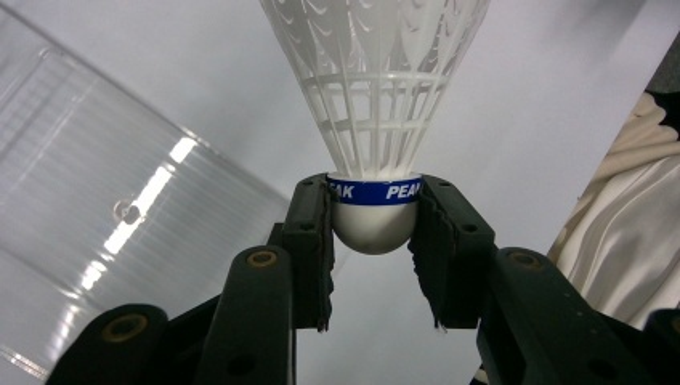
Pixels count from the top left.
What depth would a depth sensor at the camera report for the spot at <265, 116>? (in meters) Return JSON.
Answer: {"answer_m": 0.285}
Find the depth of the spot at <212, 172>. (in meters) Return JSON.
Answer: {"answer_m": 0.278}
Distance of the spot at <573, 156> from the lens? (in meters) Return JSON.
Answer: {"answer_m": 0.317}
how far away is the spot at <595, 63> from the spot at <141, 72>
(in meters) Return JSON.
Answer: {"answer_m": 0.400}
